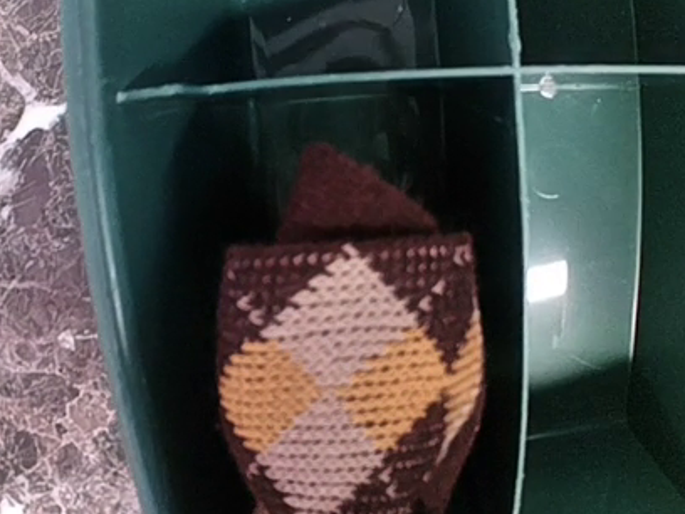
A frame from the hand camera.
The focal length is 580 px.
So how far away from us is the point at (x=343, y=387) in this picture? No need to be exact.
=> Approx. 3 inches
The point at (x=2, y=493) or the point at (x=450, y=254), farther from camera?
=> The point at (x=2, y=493)
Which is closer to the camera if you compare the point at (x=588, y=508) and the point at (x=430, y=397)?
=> The point at (x=430, y=397)
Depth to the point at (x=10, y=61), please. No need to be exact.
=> Approx. 8 inches
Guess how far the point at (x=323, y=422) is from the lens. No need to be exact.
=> Approx. 3 inches
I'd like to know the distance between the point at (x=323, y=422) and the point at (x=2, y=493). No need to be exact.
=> Approx. 7 inches
